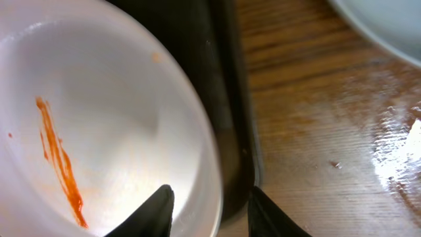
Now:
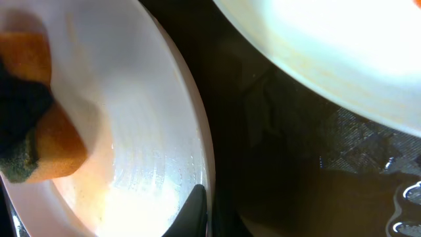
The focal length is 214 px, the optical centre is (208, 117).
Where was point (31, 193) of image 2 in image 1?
out of view
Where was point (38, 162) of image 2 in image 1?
out of view
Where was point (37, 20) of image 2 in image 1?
out of view
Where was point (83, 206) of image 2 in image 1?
out of view
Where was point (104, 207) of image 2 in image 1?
out of view
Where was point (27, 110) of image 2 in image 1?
out of view
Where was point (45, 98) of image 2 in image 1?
out of view
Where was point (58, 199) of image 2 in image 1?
out of view
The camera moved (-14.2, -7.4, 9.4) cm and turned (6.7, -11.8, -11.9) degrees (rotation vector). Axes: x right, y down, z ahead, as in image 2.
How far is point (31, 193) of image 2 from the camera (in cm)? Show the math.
Same point in image 1: out of view, so can't triangulate
Depth ≈ 16.9 cm
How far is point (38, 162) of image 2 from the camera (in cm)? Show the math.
Same point in image 1: out of view, so can't triangulate
Depth ≈ 12.2 cm
